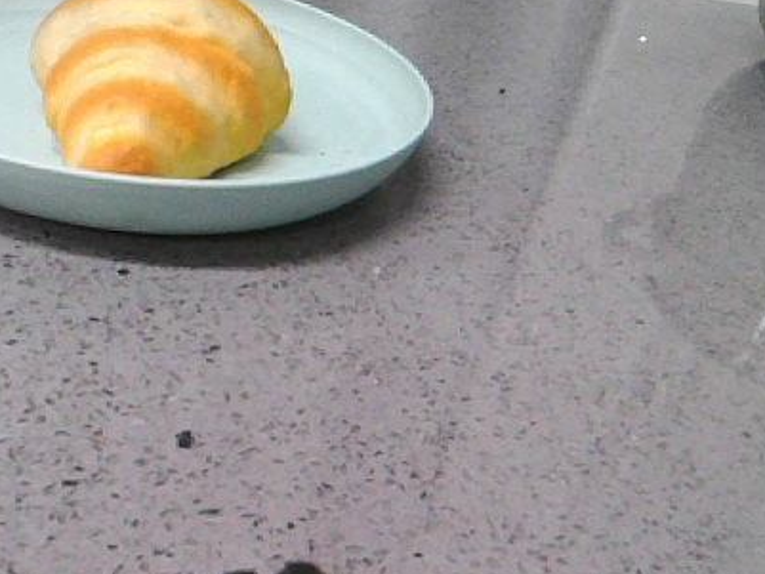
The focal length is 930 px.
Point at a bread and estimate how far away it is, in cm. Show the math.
Position in the image: (159, 75)
Endpoints: (46, 118), (275, 38)
Apparent span = sqrt((275 - 46)^2 + (118 - 38)^2) = 243 px
Real span ≈ 7.8 cm
Distance = focal length * real span / apparent span = 930 * 7.8 / 243 = 29.9 cm
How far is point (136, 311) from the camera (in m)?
0.239
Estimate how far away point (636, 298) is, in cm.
28.6
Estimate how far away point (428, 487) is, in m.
0.202
